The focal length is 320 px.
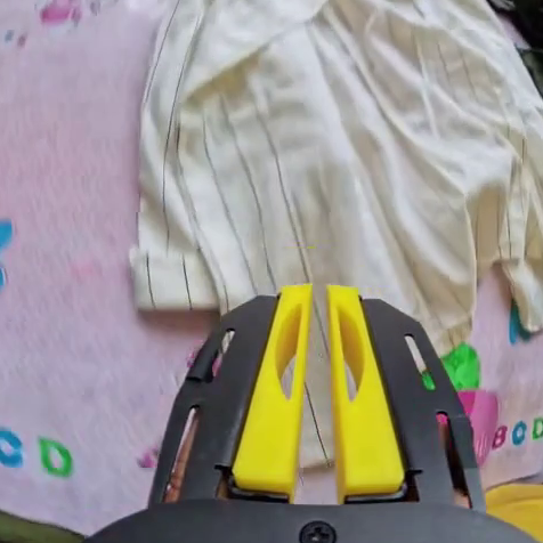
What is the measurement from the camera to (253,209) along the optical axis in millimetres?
253

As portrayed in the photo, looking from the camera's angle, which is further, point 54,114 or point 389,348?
point 54,114

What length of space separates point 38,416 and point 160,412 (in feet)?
0.338

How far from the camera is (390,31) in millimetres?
299

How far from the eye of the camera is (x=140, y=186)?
0.238 m

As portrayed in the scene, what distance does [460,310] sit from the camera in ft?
0.895

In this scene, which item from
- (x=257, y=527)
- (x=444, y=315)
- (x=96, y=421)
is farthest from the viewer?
(x=444, y=315)

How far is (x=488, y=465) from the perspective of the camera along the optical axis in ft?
0.940

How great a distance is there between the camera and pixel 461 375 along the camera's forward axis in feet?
0.913

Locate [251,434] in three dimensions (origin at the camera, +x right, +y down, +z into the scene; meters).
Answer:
(-0.005, 0.037, 0.069)

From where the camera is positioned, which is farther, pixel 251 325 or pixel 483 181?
pixel 483 181

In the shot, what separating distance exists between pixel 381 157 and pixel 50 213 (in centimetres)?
28.8

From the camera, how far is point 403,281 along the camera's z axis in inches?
10.32

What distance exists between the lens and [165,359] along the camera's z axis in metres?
0.229

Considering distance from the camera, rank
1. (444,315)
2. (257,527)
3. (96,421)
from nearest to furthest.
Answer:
(257,527) < (96,421) < (444,315)

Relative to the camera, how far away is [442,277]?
0.262m

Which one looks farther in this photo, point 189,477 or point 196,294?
point 196,294

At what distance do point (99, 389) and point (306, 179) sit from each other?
0.755 ft

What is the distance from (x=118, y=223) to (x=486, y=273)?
1.176ft

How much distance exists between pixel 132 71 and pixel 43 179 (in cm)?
12.0

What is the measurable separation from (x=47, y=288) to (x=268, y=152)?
20.6 cm

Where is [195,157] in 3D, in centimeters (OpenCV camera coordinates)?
(-6.2, -9.1, 24.8)

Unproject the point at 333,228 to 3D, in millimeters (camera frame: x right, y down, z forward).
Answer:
(49, -35, 253)
